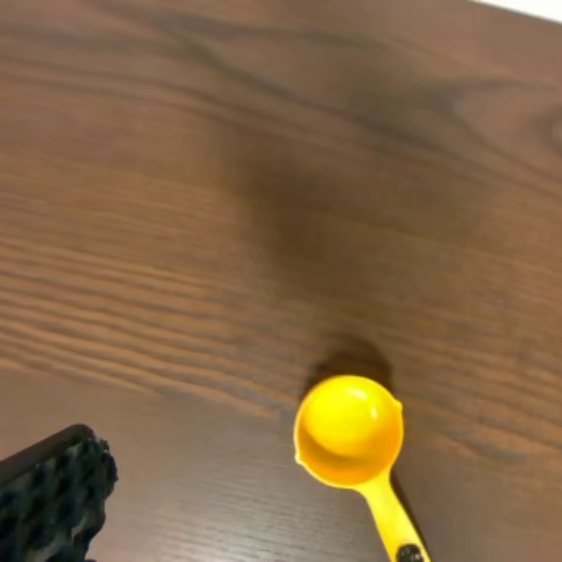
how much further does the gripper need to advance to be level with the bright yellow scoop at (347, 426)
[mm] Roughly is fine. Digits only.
176
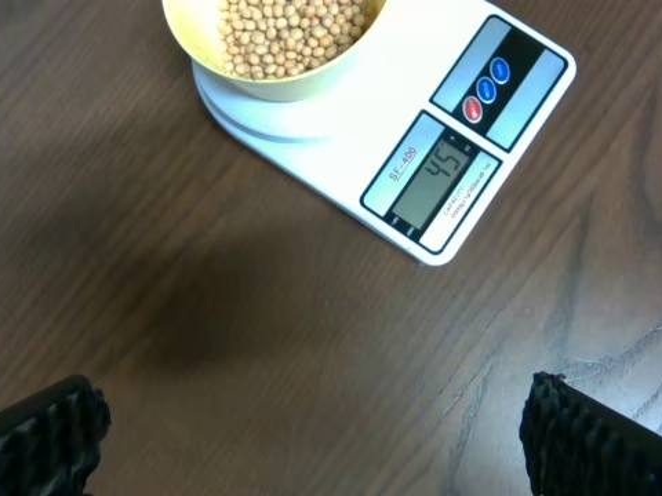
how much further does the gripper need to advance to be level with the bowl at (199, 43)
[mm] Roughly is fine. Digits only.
189
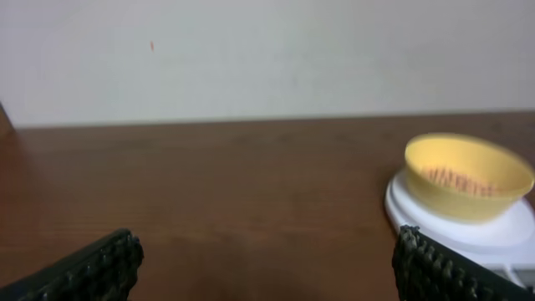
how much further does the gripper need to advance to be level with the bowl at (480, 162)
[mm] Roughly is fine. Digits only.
217
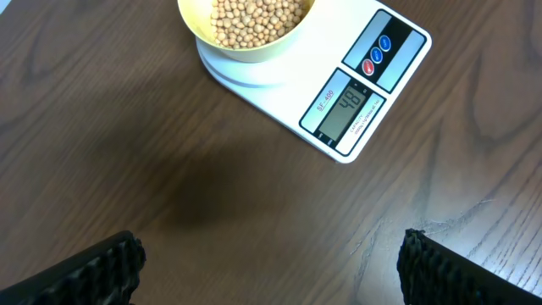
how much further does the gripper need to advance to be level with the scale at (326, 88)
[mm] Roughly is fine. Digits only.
188
